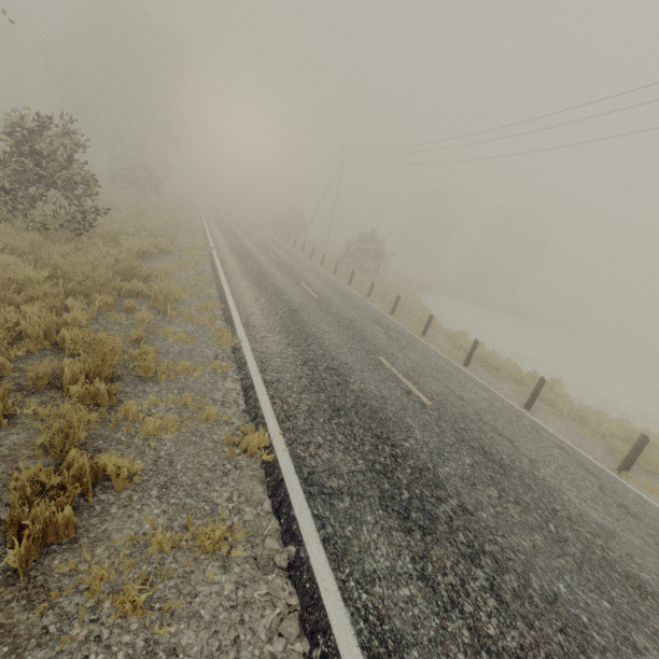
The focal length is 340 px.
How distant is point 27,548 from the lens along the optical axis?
2610mm

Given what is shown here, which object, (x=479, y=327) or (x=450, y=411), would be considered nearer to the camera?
(x=450, y=411)

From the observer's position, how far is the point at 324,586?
3.12m

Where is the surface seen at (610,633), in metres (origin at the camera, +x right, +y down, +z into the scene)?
(2.78, 3.01, 3.49)

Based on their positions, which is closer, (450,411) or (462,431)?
(462,431)

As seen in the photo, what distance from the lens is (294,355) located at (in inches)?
300

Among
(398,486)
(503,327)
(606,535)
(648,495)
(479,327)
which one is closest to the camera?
(398,486)

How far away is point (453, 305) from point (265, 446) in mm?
31397

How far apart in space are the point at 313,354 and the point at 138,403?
3.94 metres

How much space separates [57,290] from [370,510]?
6.82m

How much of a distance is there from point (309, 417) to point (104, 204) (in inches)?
740

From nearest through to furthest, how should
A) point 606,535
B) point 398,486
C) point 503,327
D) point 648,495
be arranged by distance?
point 398,486, point 606,535, point 648,495, point 503,327

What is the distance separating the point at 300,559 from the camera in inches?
131

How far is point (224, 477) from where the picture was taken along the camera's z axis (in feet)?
13.4

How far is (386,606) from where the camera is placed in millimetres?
3095

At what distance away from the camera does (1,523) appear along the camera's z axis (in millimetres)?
2881

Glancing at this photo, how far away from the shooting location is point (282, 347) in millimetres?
7880

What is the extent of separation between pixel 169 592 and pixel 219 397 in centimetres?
299

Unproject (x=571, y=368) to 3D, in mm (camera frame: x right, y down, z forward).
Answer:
(14784, 2401, 21260)

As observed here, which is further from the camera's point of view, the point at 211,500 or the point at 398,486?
the point at 398,486

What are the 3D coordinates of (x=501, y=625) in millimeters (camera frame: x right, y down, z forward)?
(1581, 2722, 3232)

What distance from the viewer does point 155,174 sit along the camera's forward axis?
104 ft
